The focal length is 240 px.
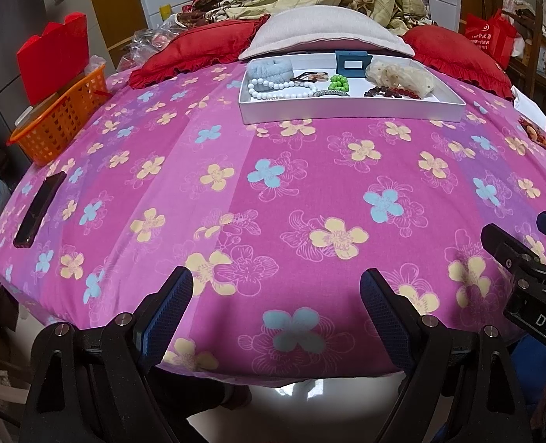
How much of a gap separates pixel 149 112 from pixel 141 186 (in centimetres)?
23.2

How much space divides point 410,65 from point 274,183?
43.1 centimetres

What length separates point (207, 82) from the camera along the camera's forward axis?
43.3 cm

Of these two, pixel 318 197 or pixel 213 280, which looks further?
pixel 318 197

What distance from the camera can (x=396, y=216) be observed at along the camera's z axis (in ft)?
0.631

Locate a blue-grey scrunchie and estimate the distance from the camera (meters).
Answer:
(270,69), 0.335 meters

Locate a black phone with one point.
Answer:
(40,209)

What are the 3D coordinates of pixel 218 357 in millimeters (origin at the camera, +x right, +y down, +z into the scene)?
(-38, 95, 146)

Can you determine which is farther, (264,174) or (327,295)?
(264,174)

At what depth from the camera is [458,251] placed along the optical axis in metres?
0.162

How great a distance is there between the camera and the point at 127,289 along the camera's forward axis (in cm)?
18.1

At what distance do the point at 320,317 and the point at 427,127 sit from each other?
0.286 m

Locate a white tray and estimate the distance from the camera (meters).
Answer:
(350, 110), 0.277 meters

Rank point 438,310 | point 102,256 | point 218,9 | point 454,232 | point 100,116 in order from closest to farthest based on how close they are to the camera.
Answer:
1. point 438,310
2. point 454,232
3. point 102,256
4. point 100,116
5. point 218,9

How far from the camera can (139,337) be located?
65mm

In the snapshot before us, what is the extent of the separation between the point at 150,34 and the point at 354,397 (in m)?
1.509

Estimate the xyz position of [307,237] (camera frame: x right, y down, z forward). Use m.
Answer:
(0.028, 0.013, 0.193)

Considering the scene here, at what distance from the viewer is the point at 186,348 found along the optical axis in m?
0.150

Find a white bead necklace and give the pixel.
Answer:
[280,90]

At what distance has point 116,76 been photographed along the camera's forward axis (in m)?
0.621

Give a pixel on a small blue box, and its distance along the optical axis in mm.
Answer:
(352, 64), 356 mm

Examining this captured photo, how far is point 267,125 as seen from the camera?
0.970 feet

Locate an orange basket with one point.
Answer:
(61, 119)
